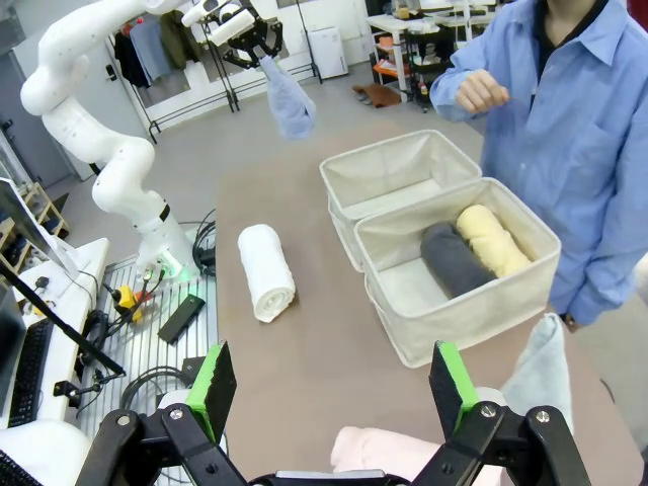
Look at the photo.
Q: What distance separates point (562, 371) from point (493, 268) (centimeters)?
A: Approx. 25.7 centimeters
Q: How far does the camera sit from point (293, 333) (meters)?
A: Approx. 0.656 meters
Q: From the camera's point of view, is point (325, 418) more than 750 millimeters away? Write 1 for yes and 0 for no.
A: 0
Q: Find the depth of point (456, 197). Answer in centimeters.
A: Approx. 63.0 centimeters
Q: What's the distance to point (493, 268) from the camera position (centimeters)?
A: Approx. 57.0 centimeters
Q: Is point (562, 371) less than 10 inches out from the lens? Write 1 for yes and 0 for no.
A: 0
